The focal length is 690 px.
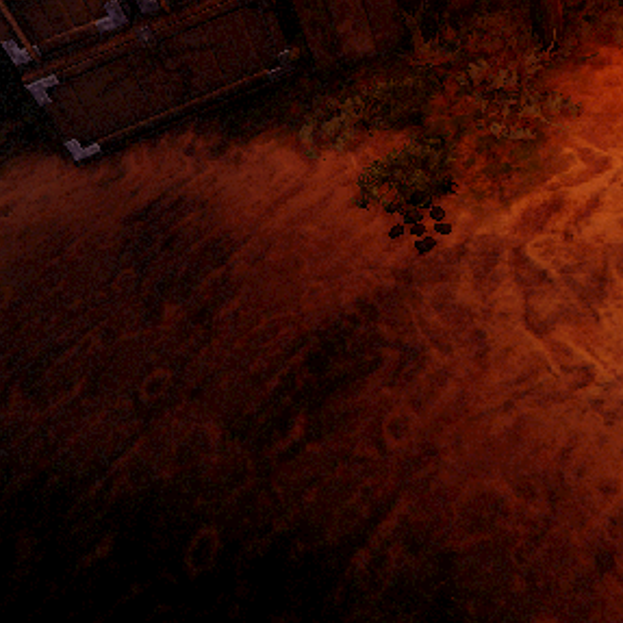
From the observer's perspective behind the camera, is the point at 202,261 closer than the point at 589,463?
No

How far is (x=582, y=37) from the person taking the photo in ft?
15.1

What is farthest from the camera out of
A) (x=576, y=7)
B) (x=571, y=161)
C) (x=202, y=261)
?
(x=576, y=7)

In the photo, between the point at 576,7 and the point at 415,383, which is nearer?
the point at 415,383

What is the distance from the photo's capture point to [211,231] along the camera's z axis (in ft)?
15.1

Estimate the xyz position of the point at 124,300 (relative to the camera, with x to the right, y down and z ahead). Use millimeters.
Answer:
(-1184, -94, 4446)

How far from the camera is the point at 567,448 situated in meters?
2.98

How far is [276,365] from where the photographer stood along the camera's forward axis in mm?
3722

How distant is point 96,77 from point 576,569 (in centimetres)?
459

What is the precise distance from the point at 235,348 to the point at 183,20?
2773 mm

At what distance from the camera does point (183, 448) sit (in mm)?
3593

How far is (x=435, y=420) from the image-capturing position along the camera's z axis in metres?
3.25

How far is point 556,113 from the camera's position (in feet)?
13.9

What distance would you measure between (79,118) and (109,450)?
299 cm

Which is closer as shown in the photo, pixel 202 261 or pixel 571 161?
pixel 571 161

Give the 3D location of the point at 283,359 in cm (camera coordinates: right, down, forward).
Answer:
(-15, 22, 374)

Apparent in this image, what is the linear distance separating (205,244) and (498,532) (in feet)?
8.33

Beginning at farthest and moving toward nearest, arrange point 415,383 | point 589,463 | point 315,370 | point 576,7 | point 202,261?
point 576,7, point 202,261, point 315,370, point 415,383, point 589,463

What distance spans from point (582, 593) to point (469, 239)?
179 cm

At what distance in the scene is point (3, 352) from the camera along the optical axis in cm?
449

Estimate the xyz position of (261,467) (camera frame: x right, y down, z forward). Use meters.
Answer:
(-0.23, 0.68, 3.38)

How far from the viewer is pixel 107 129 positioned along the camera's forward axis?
559cm

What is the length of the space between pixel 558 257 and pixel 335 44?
8.83 feet
